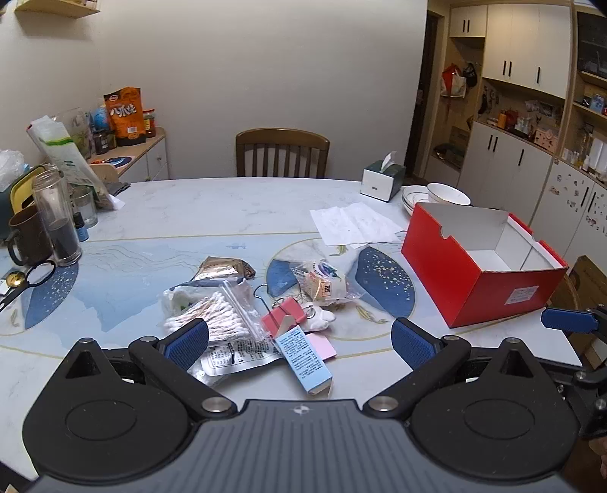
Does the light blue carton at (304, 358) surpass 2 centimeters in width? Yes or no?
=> yes
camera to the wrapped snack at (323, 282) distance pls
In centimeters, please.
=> 37.7 centimeters.
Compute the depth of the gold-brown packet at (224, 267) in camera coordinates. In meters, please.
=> About 0.386 meters.
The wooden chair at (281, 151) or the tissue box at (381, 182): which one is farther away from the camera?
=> The wooden chair is the farther one.
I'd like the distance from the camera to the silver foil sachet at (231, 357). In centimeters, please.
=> 28.3 centimeters.
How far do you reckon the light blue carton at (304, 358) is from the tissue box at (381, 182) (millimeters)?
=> About 566 millimeters apart.
